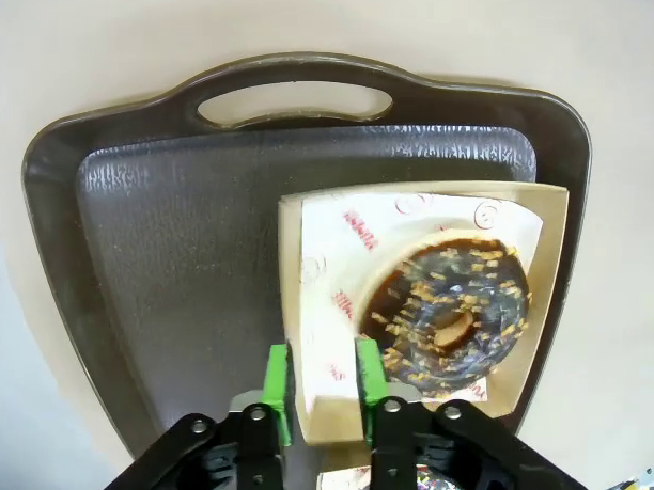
Q1. Depth to the spot at (287, 247), please. In centimetres, please. Digits only.
A1. 16.2

Q2. How far does the camera sit from the paper box seen at (310, 304) (centimetres)? Digits only.
A2. 16.8

Q3. Roughly how far is the spot at (538, 377) from the paper box seen at (310, 304) in the actual scene (centimetres)? Digits only.
A3. 15.4

Q4. What distance is the spot at (538, 377) from the camera at (centimetres)? Digits only.
A4. 20.6

Q5. What's the camera's distance to the spot at (94, 114) (centimetres)? Digits only.
A5. 14.5

Q6. Ranking the spot at (47, 329) and the spot at (510, 27) by distance from the camera, which comes out farther?
A6. spot at (47, 329)

Q7. Where along the depth axis is the spot at (211, 116), counting from the camera (centimetres)? Digits only.
A7. 16.8

Q8. Depth of the spot at (620, 262) from the viewer (centimetres)? Digits only.
A8. 21.1

